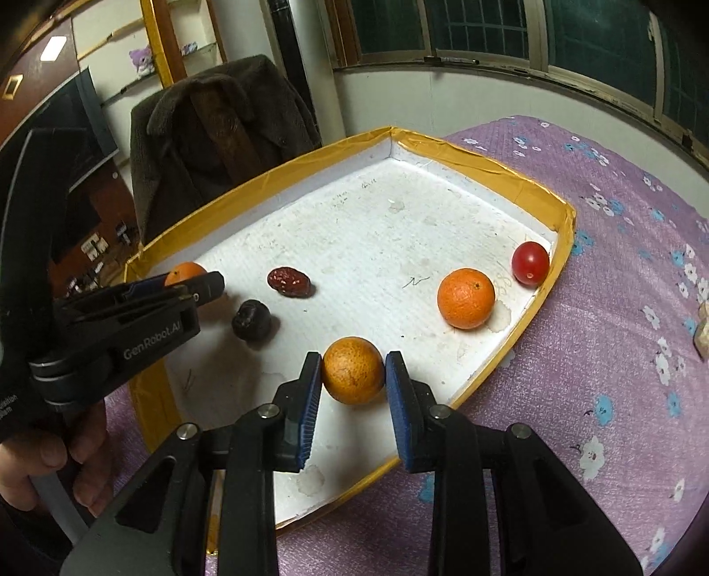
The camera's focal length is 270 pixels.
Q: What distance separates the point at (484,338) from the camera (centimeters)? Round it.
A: 15
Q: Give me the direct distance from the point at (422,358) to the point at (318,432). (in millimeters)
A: 69
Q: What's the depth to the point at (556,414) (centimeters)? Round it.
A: 11
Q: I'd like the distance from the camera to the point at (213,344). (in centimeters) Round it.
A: 17
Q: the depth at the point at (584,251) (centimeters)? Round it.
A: 18
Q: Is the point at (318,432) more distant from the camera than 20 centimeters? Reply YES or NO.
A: NO
